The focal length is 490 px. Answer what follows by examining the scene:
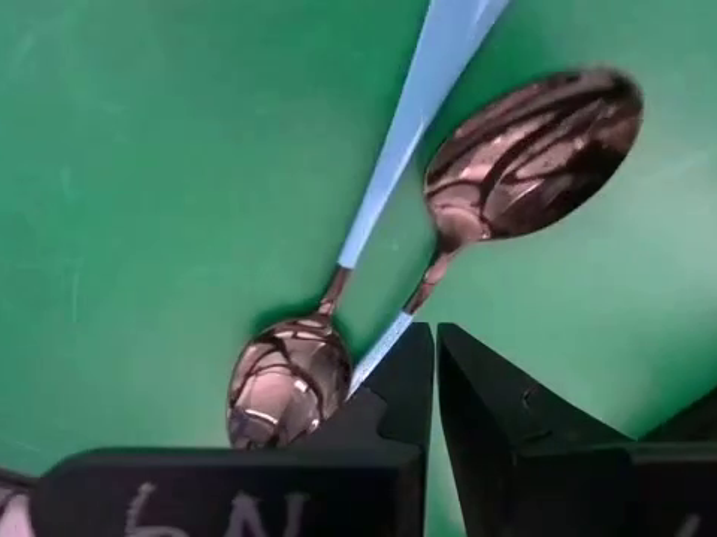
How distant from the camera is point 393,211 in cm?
14.8

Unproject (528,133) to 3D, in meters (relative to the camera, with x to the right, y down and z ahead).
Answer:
(0.042, -0.034, 0.117)

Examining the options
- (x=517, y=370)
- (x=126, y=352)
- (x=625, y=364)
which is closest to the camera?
(x=517, y=370)

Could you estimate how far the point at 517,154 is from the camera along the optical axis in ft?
0.40

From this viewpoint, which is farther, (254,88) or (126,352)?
(126,352)

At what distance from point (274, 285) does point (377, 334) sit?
0.04 m

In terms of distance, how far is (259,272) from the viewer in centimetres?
17.0

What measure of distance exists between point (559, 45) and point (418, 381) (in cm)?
9.2

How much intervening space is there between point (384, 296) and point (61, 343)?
5.37 inches

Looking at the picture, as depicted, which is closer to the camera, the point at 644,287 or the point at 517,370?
the point at 517,370

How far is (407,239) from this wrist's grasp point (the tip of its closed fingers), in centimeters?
5.3

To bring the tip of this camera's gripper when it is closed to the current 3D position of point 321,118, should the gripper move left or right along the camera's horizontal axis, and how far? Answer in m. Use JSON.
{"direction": "left", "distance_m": 0.029}

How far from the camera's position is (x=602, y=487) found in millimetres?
41

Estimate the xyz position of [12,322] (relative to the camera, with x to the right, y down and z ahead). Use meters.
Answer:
(-0.136, 0.022, 0.201)

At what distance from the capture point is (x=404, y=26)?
0.12 meters

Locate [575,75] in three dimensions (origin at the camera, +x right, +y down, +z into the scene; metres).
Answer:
(0.055, -0.049, 0.118)

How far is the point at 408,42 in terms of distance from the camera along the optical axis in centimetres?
11.9

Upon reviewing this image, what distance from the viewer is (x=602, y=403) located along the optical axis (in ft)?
0.63

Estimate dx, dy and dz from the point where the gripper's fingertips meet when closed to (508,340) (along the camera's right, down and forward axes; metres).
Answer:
(0.037, 0.009, 0.068)

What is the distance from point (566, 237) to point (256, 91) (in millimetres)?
101

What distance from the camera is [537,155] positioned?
0.12 metres

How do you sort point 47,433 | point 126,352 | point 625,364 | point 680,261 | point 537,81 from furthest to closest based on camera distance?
point 47,433 > point 126,352 > point 625,364 > point 680,261 > point 537,81

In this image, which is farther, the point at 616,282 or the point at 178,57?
the point at 616,282

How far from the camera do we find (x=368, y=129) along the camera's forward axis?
134 mm

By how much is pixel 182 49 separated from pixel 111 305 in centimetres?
10.4

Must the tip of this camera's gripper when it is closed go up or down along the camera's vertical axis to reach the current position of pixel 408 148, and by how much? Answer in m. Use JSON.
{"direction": "up", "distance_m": 0.051}
